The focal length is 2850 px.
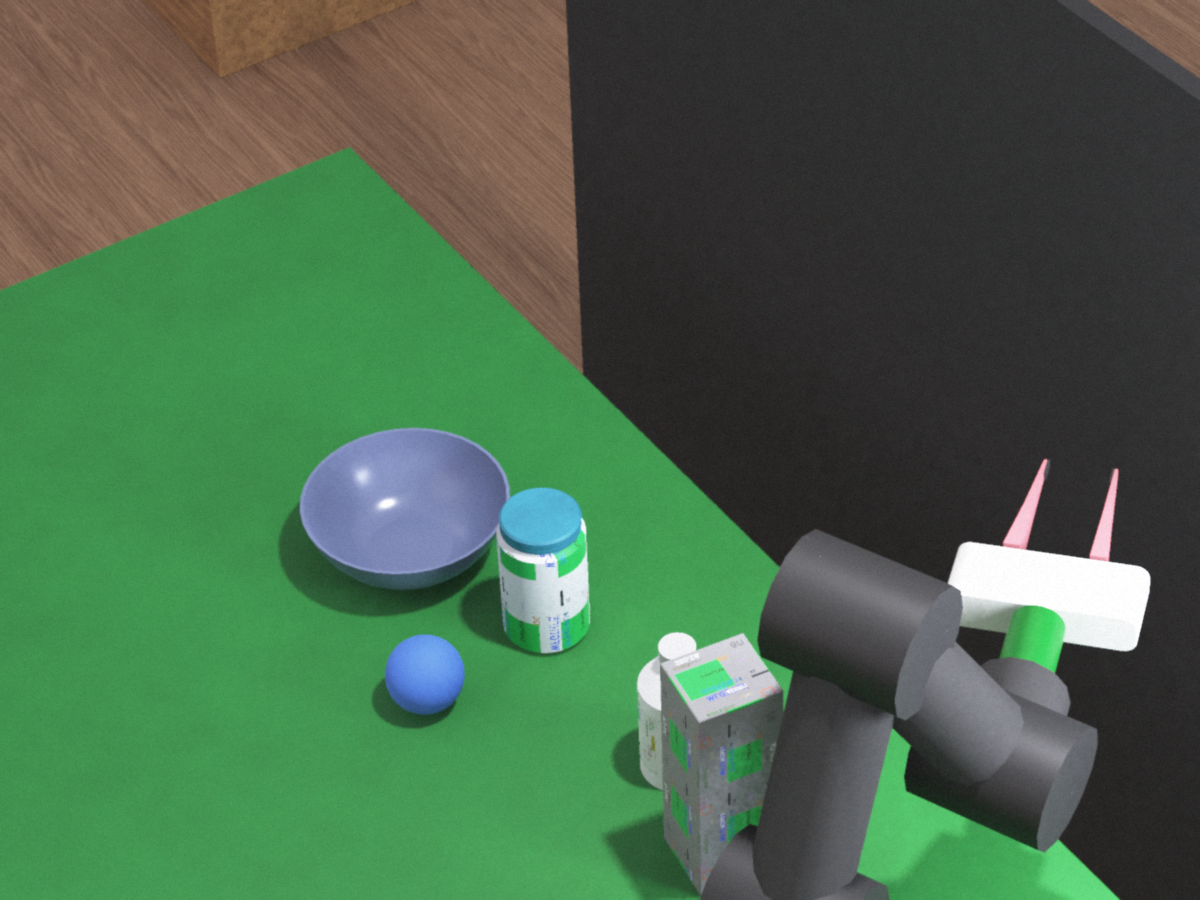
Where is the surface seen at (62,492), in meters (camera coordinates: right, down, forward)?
(-0.494, 0.039, 2.615)

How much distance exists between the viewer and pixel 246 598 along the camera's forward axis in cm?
250.8

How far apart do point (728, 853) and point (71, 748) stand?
0.619 meters

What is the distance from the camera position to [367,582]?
2.464 m

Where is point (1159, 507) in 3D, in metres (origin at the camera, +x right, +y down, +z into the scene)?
(0.488, 0.050, 2.482)

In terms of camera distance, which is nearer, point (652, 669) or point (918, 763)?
point (918, 763)

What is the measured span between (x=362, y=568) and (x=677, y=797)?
382mm

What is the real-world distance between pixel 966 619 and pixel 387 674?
1.605 ft

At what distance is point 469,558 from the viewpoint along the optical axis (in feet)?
8.058

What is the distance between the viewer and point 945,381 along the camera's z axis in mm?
2706

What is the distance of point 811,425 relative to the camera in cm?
297.6

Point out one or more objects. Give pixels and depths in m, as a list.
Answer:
- ball (424,674): 2.356 m
- bowl (404,507): 2.577 m

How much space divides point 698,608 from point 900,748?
0.762 feet

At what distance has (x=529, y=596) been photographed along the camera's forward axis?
2396mm

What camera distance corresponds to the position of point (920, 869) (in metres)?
2.264

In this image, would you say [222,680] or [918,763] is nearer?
[918,763]

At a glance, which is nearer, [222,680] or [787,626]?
[787,626]

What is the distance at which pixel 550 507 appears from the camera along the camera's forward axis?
7.830 ft
